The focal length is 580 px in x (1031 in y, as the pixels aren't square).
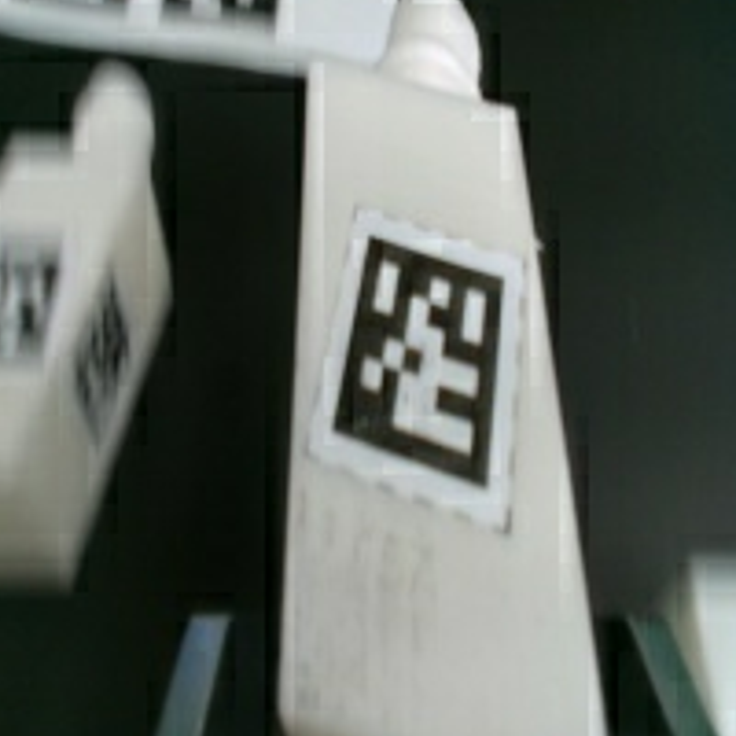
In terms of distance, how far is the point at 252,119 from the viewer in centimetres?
22.4

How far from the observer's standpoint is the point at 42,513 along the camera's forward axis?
0.481 ft

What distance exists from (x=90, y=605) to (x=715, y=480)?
18.5cm

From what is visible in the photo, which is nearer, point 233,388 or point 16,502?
point 16,502

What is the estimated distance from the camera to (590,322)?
7.79 inches

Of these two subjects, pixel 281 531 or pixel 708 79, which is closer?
pixel 281 531

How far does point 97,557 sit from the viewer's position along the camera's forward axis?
16.4cm

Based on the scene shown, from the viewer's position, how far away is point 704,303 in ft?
0.664

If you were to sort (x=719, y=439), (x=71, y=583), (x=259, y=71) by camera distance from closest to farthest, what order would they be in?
(x=71, y=583), (x=719, y=439), (x=259, y=71)

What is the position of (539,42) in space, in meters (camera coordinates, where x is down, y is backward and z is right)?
(-0.079, -0.247, 0.074)

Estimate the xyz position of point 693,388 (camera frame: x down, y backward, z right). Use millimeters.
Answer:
(4, -190, 108)

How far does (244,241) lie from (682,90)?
0.184 metres

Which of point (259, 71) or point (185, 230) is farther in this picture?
point (259, 71)

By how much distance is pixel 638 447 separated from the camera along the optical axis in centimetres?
18.2

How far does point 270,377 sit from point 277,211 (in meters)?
0.041

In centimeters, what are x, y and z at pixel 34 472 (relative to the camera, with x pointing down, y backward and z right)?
(1.4, -14.2, -7.9)

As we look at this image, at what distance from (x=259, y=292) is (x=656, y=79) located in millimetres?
174

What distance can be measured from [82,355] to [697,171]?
0.718ft

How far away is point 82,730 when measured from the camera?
149mm

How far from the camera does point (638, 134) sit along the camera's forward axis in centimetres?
23.0

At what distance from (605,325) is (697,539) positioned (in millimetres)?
48

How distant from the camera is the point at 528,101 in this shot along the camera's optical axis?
0.234 meters

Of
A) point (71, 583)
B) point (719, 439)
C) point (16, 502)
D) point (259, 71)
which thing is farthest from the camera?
point (259, 71)
